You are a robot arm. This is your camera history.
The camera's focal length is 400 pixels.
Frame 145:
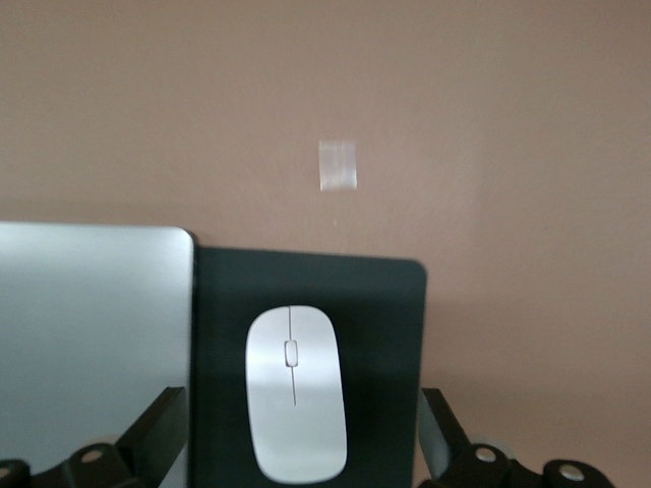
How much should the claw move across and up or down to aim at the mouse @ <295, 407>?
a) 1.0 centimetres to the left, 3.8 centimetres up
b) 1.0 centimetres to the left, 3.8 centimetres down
b) 1.0 centimetres to the left, 3.8 centimetres down
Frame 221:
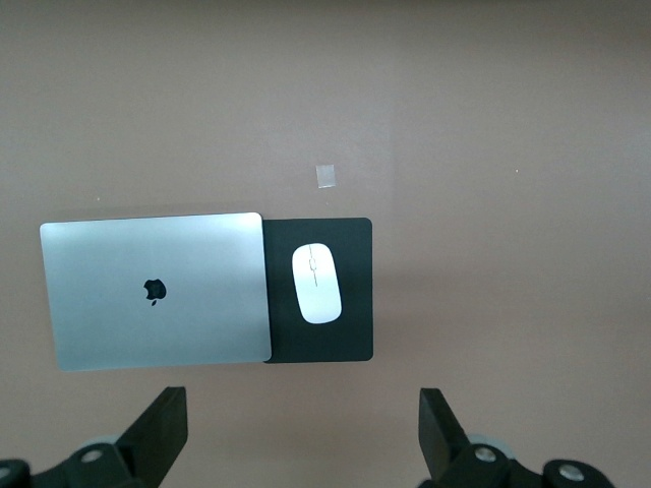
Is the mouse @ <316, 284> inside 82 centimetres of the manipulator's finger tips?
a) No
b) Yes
b) Yes
